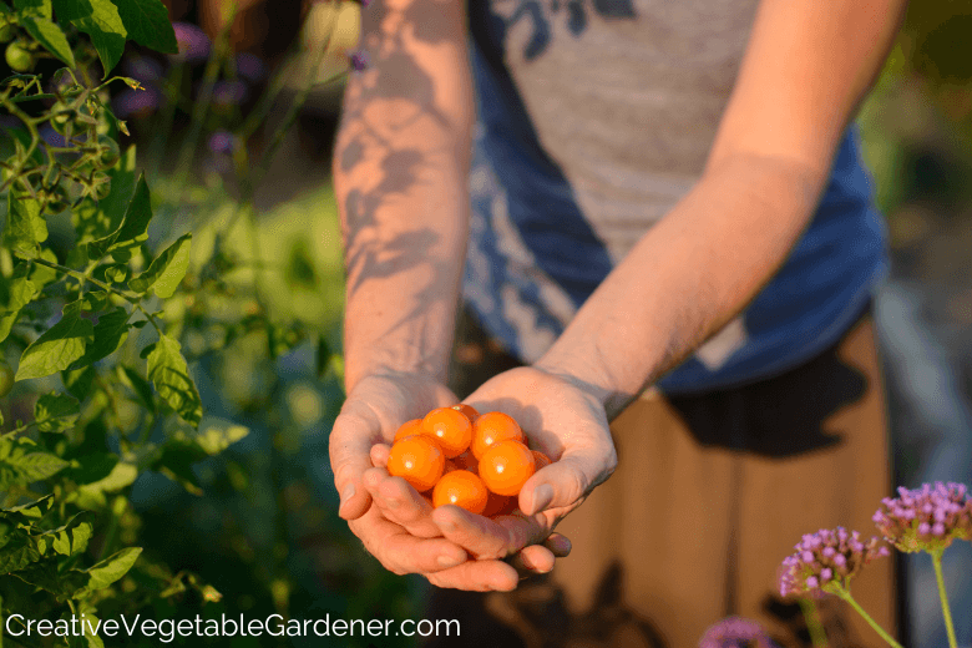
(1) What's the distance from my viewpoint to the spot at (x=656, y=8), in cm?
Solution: Approx. 55.1 centimetres
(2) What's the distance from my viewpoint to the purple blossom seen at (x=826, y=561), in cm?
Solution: Approx. 35.1 centimetres
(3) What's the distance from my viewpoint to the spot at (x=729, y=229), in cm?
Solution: Approx. 46.7 centimetres
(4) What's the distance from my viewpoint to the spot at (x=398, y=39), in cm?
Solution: Approx. 54.6 centimetres
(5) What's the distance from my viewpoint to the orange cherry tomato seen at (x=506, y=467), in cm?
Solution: Approx. 40.4 centimetres
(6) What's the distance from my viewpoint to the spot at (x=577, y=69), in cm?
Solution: Approx. 58.7 centimetres
